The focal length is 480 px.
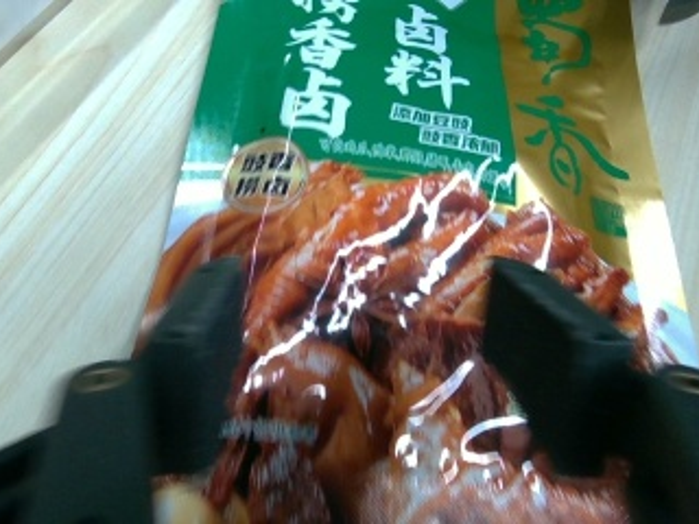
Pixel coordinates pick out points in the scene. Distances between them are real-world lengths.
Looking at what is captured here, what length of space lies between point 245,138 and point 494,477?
117mm

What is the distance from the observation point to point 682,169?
189mm

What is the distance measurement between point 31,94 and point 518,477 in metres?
0.177

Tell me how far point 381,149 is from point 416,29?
0.057 m

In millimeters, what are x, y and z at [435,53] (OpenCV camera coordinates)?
(30, -74, 170)

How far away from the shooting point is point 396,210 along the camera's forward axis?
0.467 feet

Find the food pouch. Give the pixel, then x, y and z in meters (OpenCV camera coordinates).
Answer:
(407,206), at (0.017, -0.017, 0.144)

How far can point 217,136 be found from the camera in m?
0.146

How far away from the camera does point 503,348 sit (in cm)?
9.5

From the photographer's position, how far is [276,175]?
0.463 feet

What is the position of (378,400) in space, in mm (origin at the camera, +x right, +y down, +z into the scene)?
(7, 36, 123)

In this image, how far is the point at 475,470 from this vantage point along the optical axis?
0.121 meters

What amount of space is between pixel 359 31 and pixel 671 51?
0.146 meters

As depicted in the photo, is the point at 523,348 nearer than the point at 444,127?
Yes

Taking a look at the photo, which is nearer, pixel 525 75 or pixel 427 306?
pixel 427 306

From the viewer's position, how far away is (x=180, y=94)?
15.6cm

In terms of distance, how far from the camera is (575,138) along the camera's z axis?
17.0cm

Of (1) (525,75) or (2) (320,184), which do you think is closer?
(2) (320,184)
